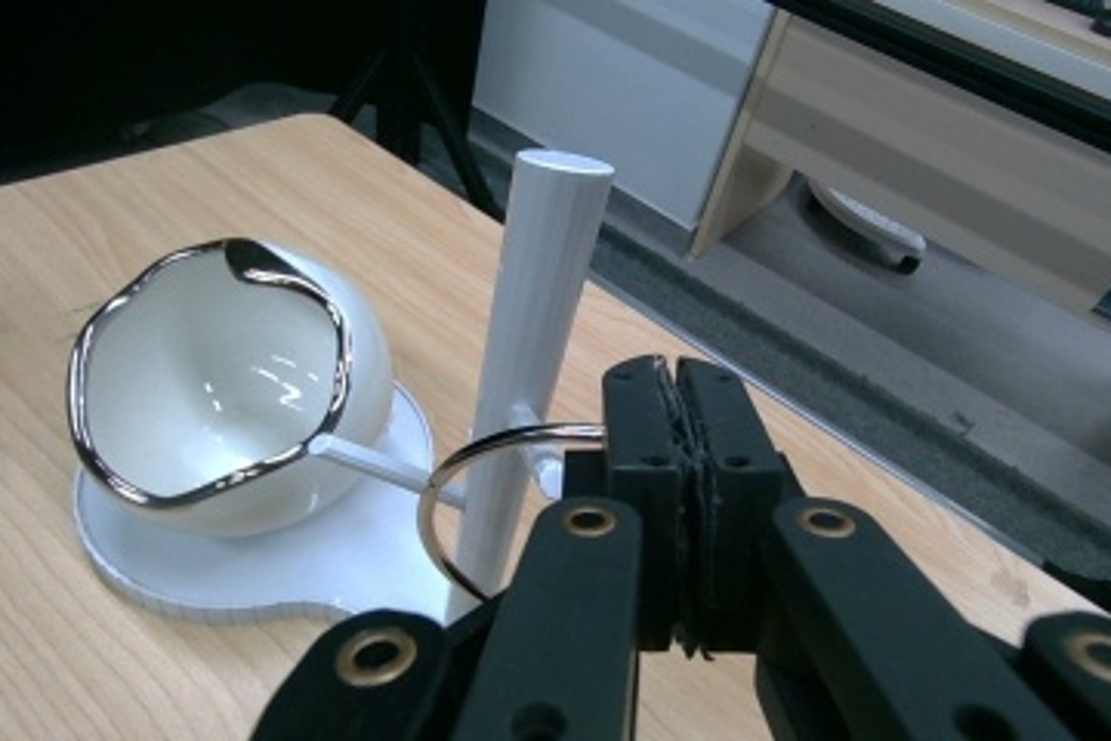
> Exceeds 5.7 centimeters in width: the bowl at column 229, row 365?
Yes
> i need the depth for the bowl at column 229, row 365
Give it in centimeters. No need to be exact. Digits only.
34
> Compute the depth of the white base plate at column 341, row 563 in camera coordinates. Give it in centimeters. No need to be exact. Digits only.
32
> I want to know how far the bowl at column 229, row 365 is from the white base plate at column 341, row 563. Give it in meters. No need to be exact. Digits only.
0.12
